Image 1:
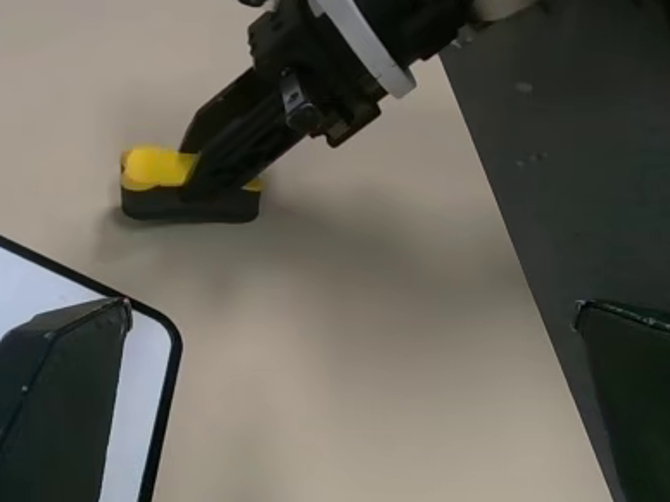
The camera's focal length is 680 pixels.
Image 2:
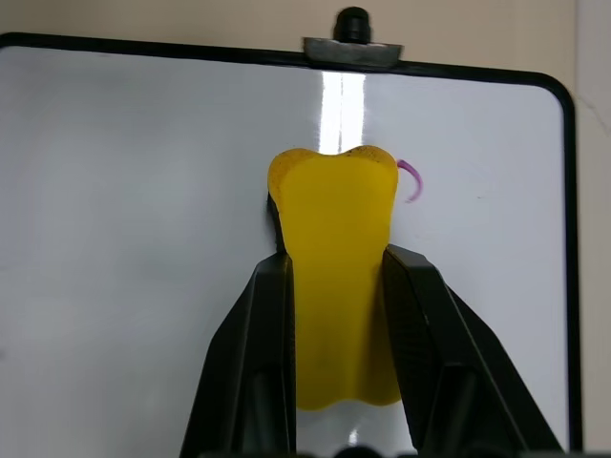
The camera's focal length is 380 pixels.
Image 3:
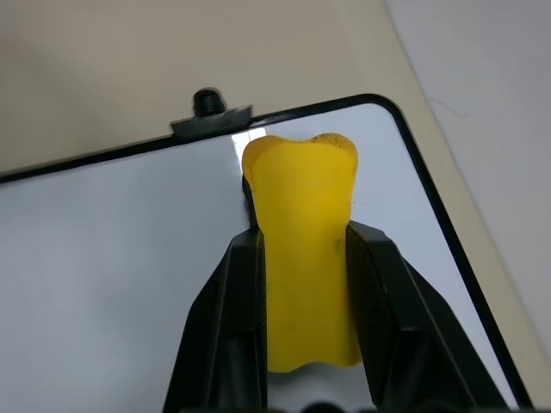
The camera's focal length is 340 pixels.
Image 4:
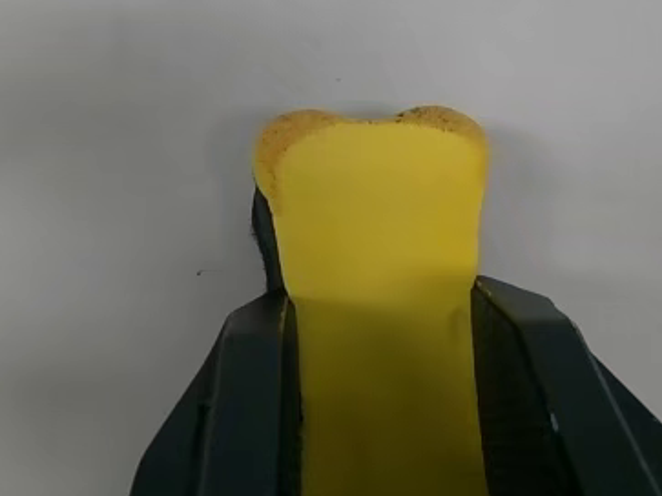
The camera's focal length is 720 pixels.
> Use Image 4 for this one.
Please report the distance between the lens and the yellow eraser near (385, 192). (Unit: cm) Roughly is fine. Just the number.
10
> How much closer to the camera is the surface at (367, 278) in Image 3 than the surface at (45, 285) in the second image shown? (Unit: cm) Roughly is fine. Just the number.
4
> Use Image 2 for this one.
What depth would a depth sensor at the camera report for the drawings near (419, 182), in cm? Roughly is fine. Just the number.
12
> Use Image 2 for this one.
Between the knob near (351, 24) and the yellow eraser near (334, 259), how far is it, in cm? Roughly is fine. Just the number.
8
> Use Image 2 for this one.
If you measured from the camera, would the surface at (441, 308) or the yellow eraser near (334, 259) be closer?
surface at (441, 308)
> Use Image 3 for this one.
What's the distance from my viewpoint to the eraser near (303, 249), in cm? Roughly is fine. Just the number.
9
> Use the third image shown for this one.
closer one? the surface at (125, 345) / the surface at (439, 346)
surface at (439, 346)
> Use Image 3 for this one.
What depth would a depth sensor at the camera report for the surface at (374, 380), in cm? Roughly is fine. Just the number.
7
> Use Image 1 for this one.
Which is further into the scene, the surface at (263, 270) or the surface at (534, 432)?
surface at (263, 270)
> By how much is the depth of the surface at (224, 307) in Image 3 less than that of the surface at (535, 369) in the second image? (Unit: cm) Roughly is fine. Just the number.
5
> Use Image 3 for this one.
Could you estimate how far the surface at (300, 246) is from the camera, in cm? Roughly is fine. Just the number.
9
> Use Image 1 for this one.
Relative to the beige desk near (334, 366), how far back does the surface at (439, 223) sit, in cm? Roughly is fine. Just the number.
7
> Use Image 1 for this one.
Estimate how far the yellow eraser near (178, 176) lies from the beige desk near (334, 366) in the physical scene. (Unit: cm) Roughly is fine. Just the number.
12
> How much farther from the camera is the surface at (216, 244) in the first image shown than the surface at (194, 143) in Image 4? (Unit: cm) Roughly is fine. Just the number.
20
